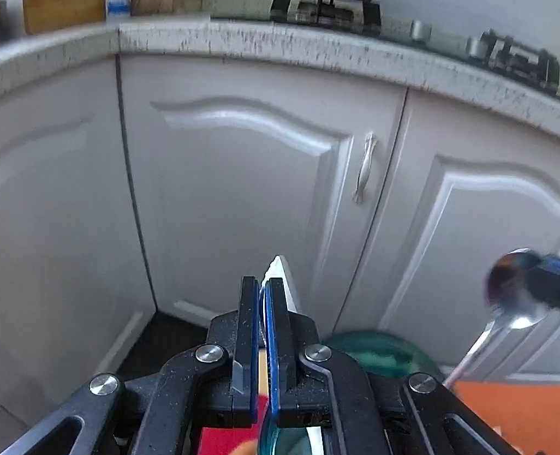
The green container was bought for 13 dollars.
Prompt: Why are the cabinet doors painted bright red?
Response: They're pale grey or white, not red.

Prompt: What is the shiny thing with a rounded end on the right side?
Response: A metal spoon or ladle.

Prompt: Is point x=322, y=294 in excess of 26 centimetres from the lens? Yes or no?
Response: Yes.

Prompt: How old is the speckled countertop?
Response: I can't tell its age from the photo.

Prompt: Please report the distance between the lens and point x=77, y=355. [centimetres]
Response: 53.6 centimetres.

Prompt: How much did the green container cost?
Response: 13 dollars.

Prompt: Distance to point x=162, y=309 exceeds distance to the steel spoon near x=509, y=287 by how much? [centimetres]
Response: 72.2 centimetres.

